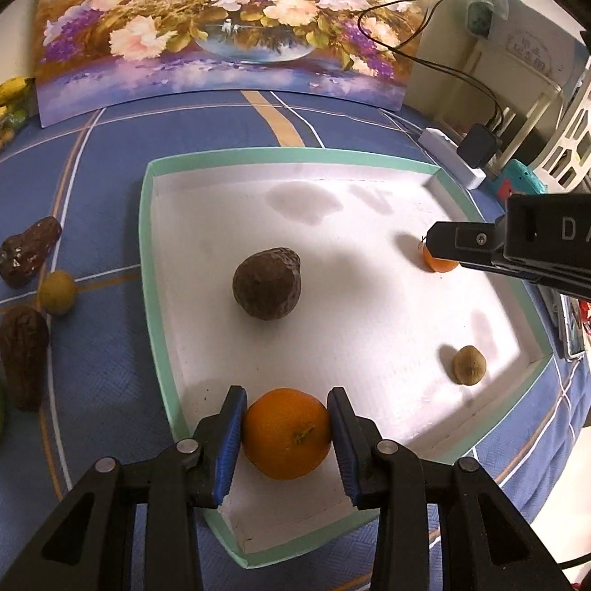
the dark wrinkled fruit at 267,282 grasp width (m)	0.033
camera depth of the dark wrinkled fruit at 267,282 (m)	0.128
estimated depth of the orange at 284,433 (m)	0.096
